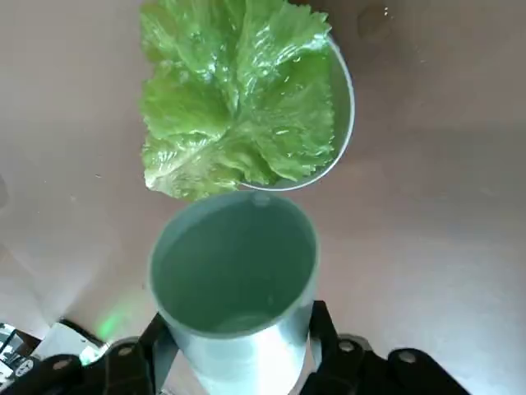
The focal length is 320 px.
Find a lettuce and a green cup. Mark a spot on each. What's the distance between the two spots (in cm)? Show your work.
Lettuce: at (230, 95), depth ≈ 18.8 cm
Green cup: at (234, 276), depth ≈ 17.2 cm
Difference across the image ≈ 10.3 cm
Depth difference = 18.8 − 17.2 = 1.6 cm
Distance = √(difference across the image² + depth difference²) = √(10.3² + 1.6²) = 10.4 cm
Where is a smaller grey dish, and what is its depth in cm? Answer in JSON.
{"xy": [343, 115], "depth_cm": 17.3}
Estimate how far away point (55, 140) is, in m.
0.363
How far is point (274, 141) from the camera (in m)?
0.195
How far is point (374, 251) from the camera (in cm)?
28.3
